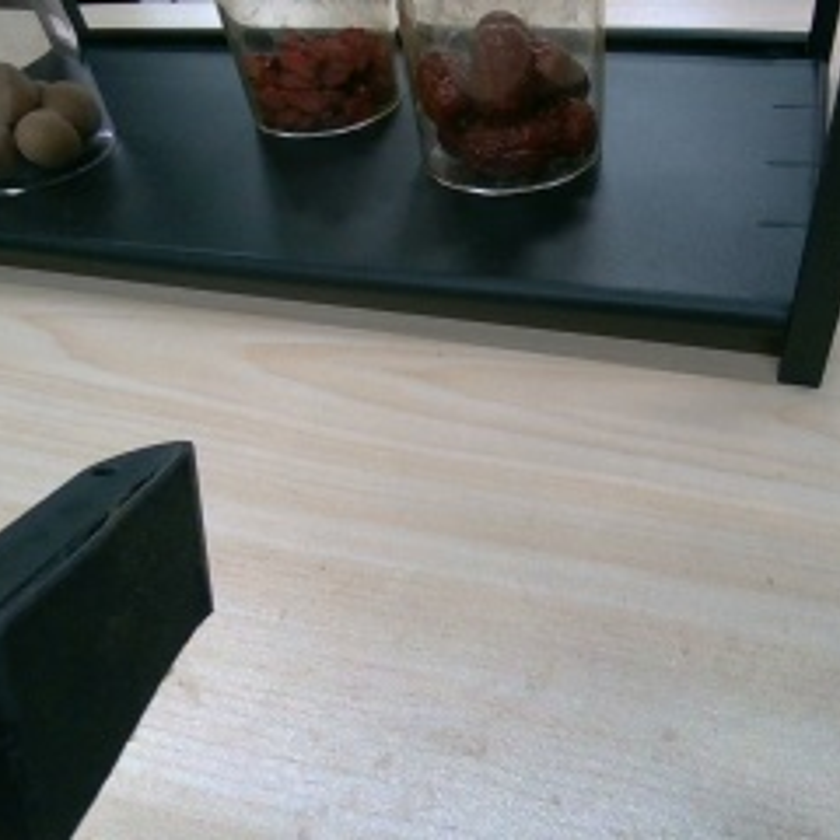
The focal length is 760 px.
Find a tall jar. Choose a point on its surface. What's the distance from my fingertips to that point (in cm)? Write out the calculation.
Where the fingertips would meet: at (538, 464), depth: about 11.2 cm
Tall jar: at (502, 54), depth: about 22.5 cm
Forward = object depth - fingertip depth = 22.5 - 11.2 = 11.3 cm
Right of the fingertips: about -0.2 cm
Down from the fingertips: about -11.5 cm
Distance = sqrt(forward^2 + right^2 + down^2) = sqrt(11.3^2 + (-0.2)^2 + (-11.5)^2) = 16.1 cm
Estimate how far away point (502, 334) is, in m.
0.217
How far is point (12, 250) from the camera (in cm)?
25.6
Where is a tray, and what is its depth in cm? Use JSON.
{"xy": [656, 253], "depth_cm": 22.3}
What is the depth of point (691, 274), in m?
0.214
